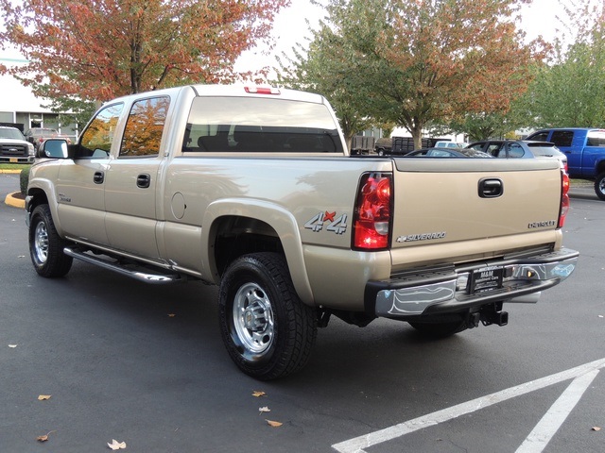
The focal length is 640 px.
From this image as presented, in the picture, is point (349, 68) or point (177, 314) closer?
point (177, 314)

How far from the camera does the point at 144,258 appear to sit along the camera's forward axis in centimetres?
562

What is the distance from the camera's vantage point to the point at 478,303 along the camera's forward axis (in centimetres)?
404

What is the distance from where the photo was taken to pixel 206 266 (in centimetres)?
486

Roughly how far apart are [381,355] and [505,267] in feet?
4.39

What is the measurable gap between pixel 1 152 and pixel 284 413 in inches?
970

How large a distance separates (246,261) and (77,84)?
1070cm

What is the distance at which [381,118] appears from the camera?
2558 cm

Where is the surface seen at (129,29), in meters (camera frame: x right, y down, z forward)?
(-3.38, -3.84, 12.49)

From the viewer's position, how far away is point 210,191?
4707 mm

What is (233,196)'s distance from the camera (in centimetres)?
451

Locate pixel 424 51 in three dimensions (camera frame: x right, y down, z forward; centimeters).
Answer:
(397, -569, 2083)

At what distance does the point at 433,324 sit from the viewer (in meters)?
5.41

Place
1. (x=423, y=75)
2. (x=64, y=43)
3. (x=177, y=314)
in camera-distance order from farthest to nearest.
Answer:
(x=423, y=75) → (x=64, y=43) → (x=177, y=314)

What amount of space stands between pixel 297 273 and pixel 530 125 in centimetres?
3229

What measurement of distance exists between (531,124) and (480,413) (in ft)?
104

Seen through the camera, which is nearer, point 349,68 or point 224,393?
point 224,393

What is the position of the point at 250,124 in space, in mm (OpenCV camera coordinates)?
(-457, -910, 5695)

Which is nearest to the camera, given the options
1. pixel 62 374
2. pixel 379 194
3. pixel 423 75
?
pixel 379 194

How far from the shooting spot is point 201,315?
19.9 ft

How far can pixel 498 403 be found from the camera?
416 centimetres

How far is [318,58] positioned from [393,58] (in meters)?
7.66

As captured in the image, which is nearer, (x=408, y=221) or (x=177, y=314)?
(x=408, y=221)
